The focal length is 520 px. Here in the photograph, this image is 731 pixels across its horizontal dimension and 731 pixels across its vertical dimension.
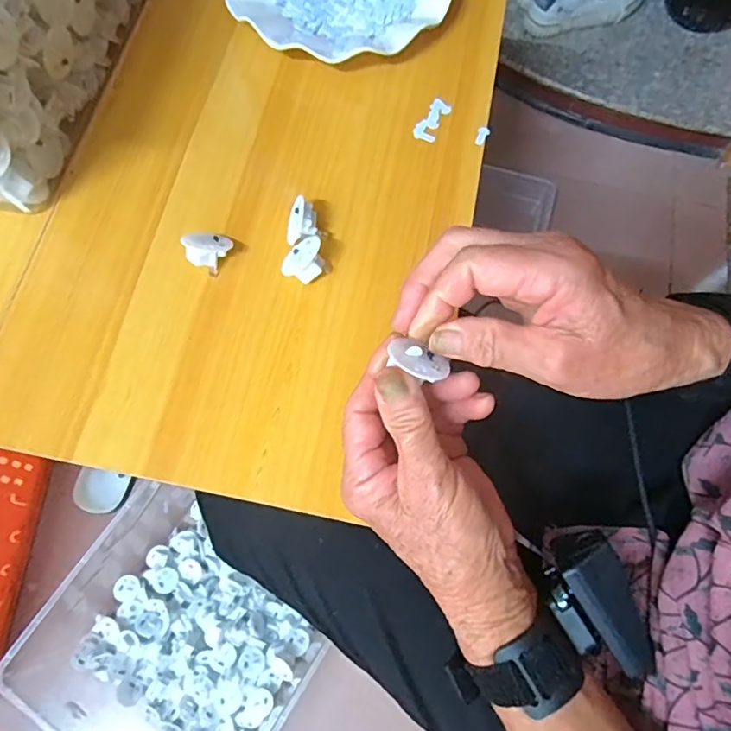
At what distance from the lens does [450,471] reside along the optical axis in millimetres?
250

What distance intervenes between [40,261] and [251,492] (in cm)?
22.8

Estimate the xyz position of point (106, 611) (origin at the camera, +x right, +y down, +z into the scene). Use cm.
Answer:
(-35.5, 33.7, 71.8)

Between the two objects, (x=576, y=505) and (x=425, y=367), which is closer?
(x=425, y=367)

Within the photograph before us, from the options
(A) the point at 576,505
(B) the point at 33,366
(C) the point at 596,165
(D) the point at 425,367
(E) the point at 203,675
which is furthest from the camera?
(C) the point at 596,165

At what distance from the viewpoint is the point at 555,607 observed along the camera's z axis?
0.892 feet

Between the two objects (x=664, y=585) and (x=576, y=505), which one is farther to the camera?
(x=576, y=505)

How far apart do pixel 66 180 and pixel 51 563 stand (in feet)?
2.147

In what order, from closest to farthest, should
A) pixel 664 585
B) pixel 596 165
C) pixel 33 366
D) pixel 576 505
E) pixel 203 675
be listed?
pixel 664 585
pixel 33 366
pixel 576 505
pixel 203 675
pixel 596 165

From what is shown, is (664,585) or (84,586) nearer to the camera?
(664,585)

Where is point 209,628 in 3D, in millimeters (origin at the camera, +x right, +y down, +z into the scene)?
(-208, 350, 696)

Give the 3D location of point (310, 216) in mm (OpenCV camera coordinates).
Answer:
(-37, -101, 356)

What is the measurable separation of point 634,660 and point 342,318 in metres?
0.253

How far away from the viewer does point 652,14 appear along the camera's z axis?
1061mm

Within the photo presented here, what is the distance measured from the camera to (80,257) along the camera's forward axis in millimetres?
371

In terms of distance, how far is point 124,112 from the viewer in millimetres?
412

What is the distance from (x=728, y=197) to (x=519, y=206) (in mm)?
391

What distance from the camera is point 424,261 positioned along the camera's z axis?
26.0 cm

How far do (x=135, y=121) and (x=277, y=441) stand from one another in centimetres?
28.3

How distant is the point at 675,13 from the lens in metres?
1.059

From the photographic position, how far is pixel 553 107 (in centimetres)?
105.5

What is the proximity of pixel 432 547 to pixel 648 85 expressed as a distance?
3.673ft

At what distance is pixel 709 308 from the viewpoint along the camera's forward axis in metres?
0.262
